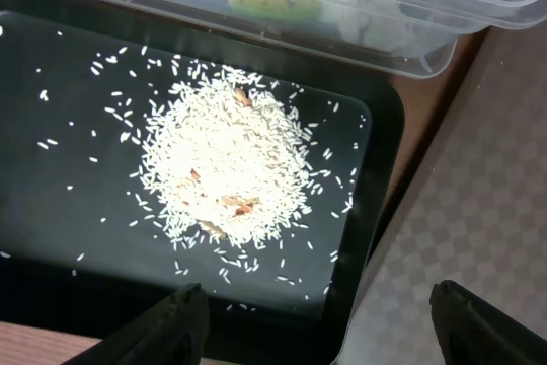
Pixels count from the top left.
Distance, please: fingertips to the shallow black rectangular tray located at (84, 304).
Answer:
8.1in
